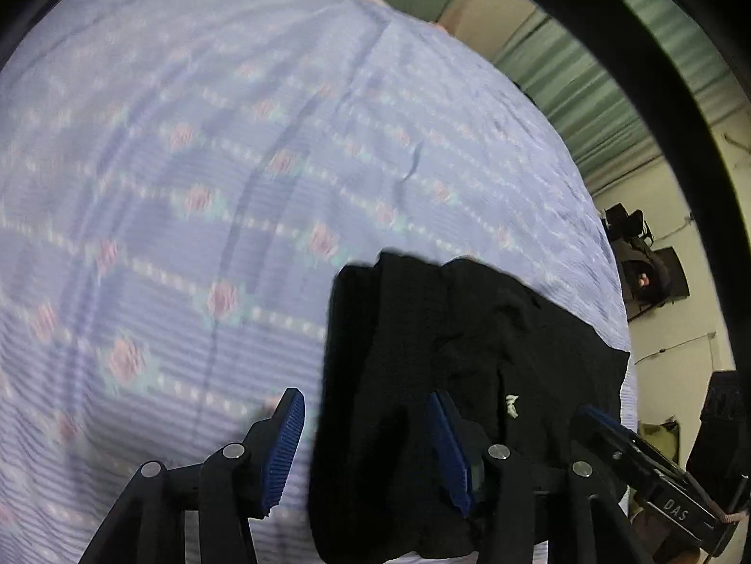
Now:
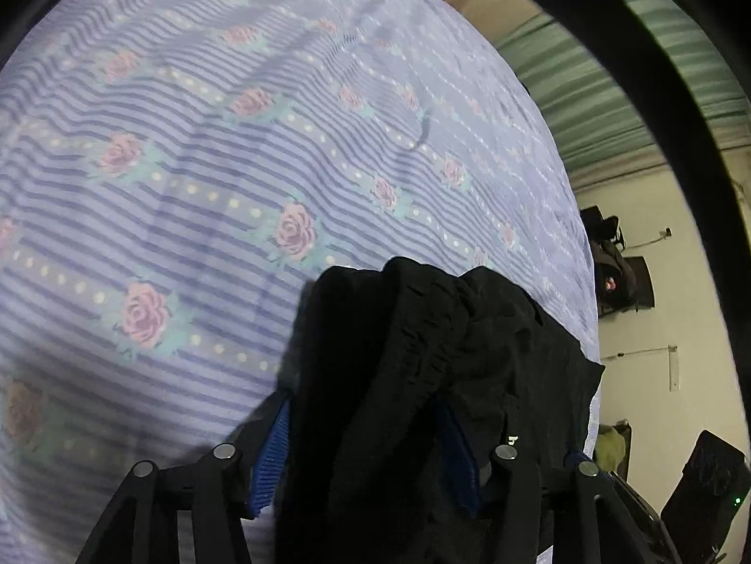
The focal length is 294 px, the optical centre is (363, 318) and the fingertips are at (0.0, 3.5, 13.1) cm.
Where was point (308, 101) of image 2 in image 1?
[321, 155]
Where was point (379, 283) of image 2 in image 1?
[374, 273]
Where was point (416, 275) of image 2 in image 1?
[398, 266]
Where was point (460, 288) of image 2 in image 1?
[445, 276]
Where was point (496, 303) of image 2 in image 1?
[483, 289]
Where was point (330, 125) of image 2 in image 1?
[339, 171]
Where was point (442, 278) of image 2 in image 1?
[424, 267]
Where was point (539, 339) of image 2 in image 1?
[540, 323]
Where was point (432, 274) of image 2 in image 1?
[413, 264]
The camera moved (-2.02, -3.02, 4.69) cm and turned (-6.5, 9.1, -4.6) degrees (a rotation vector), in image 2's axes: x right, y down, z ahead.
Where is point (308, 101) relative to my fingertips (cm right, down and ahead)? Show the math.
In image 1: (321, 155)
Lens distortion: too large to triangulate
Estimated depth ≈ 11.1 cm
Right of the camera ≈ -2.7 cm
Down from the camera ≈ -10.4 cm
From the fingertips = (right, down, depth) - fingertips = (-2.7, -10.4, 11.1) - (0.0, 3.5, 13.1) = (-2.7, -13.9, -2.0) cm
Between the fingers? no
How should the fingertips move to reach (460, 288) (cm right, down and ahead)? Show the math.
In image 1: (445, 276)
Lens distortion: small
Corrected for the turn = (445, 276) rotated by (6.5, -9.1, 4.6) degrees = (402, 248)
Disparity in x = 402 - 460 = -58 px
Pixels from centre = 402 - 363 = 39 px
Depth = (focal length × move right - pixels from centre × move ahead) / disparity = (294 × (-2.02) - 39 × 4.69) / (-58) = (-593.88 - 182.91) / (-58) = -776.79 / (-58) = 13.4 cm
Right of the camera ≈ 4.6 cm
Down from the camera ≈ -1.5 cm
From the fingertips = (right, down, depth) - fingertips = (4.6, -1.5, 13.4) - (0.0, 3.5, 13.1) = (4.6, -5.0, 0.3) cm
Between the fingers? no
